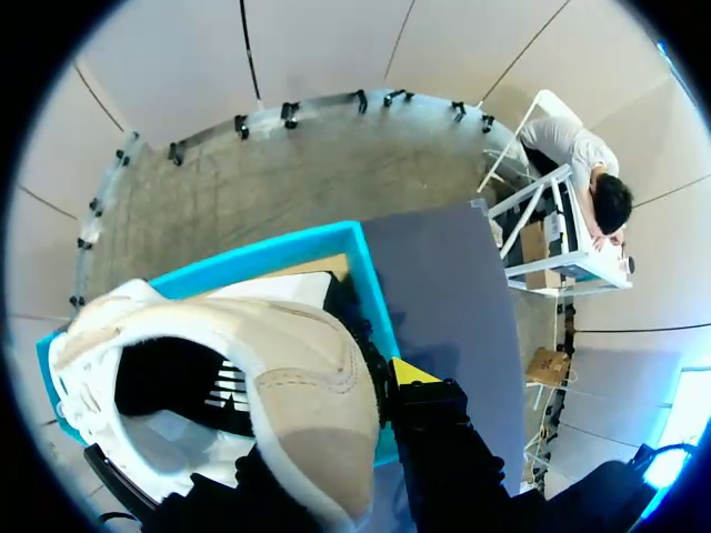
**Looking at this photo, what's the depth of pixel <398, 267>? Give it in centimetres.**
40.7

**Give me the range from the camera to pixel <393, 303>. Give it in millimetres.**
396

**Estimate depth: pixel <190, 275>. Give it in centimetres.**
22.3

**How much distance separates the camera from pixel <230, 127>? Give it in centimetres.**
114.8

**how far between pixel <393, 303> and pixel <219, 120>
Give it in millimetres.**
1546

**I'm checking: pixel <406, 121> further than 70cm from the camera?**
Yes.

